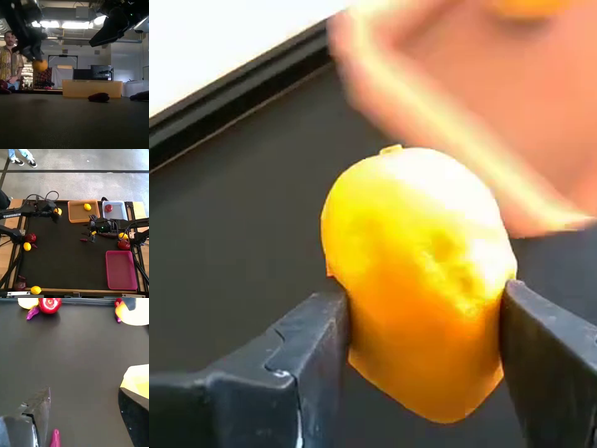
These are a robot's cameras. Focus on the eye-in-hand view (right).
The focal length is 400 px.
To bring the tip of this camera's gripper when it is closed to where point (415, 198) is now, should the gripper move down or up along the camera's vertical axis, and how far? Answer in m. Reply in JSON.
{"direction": "up", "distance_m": 0.026}

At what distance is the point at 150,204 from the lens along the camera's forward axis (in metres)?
0.279

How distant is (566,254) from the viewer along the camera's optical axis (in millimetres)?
263

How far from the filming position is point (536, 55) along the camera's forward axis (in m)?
0.312

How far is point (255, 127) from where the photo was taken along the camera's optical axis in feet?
0.976

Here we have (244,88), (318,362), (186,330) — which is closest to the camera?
(318,362)

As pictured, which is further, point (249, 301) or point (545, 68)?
point (545, 68)

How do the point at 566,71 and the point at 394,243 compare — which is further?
the point at 566,71

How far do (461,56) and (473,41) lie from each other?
0.018m

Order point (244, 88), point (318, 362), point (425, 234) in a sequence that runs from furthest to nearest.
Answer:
point (244, 88), point (425, 234), point (318, 362)

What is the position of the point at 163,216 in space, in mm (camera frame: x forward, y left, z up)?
(277, 141, 5)

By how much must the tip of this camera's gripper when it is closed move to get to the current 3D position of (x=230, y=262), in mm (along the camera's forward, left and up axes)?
(158, 108, -6)

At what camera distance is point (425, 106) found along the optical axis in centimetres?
26.3

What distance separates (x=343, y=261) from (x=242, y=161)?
21.8 cm

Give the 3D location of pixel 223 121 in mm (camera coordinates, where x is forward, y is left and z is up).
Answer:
(298, 109, 75)

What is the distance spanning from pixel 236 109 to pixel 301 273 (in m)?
0.132

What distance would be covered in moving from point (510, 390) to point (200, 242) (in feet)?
0.765

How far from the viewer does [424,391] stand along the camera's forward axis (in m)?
0.096

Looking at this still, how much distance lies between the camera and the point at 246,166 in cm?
28.8

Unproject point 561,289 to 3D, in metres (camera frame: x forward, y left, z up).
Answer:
(0.256, -0.122, -0.042)

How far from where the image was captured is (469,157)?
25.6 cm

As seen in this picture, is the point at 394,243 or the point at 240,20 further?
the point at 240,20

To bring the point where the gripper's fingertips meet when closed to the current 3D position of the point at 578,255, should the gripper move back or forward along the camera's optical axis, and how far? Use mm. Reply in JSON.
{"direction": "forward", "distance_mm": 154}

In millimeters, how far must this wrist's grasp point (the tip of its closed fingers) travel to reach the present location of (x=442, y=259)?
23

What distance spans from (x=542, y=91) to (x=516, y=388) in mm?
272

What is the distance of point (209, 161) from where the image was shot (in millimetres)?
289

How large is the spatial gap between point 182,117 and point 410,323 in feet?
0.880
